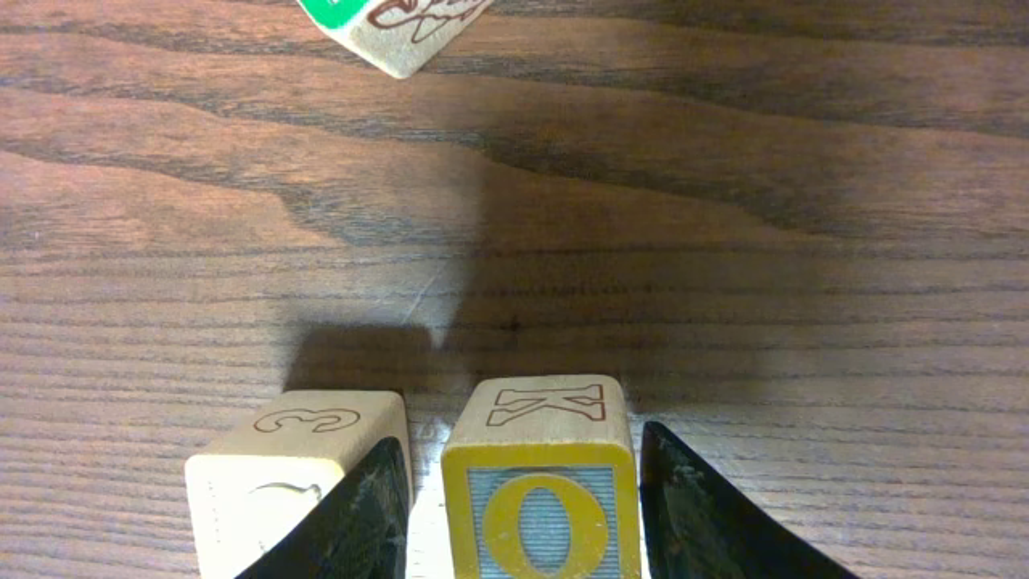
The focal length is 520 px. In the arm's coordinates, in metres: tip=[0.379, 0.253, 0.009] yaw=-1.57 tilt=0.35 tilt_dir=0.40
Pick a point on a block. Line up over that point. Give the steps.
Block: at (537, 452)
Where the gripper would land: (508, 478)
Error right in the picture ≈ 0.007 m
Error up in the picture ≈ 0.012 m
Picture right, in the arm's axes = (cos(yaw), sin(yaw)) = (cos(-1.57), sin(-1.57)) = (0.001, -1.000)
Picture up, in the arm's axes = (-sin(yaw), cos(yaw)) = (1.000, 0.001)
Move = error right × picture right + error up × picture up = 0.007 × (0.001, -1.000) + 0.012 × (1.000, 0.001) = (0.012, -0.007) m
Target = tip + move = (0.379, 0.253) + (0.012, -0.007) = (0.391, 0.246) m
Distance to move = √(0.012² + (-0.007)²) = 0.014 m
Lined up already (within 0.02 m)? 0.014 < 0.02, so yes
